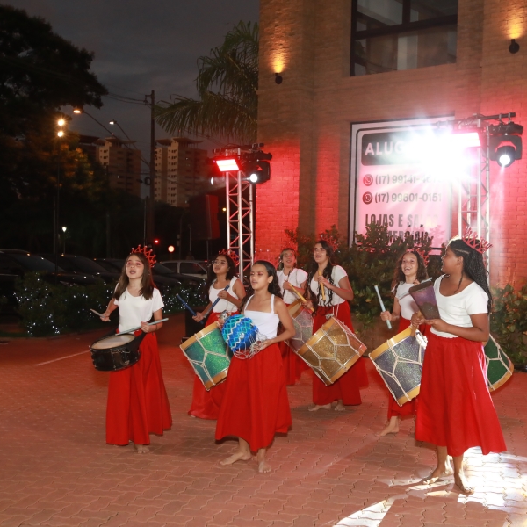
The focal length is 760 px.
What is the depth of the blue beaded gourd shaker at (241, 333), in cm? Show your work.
Opposite edges: (235, 314), (235, 352)
Real span ≈ 30.3 cm
Span in pixels = 352 - 314 = 38 px
Depth = focal length * real span / span in pixels = 760 * 30.3 / 38 = 606.0 cm
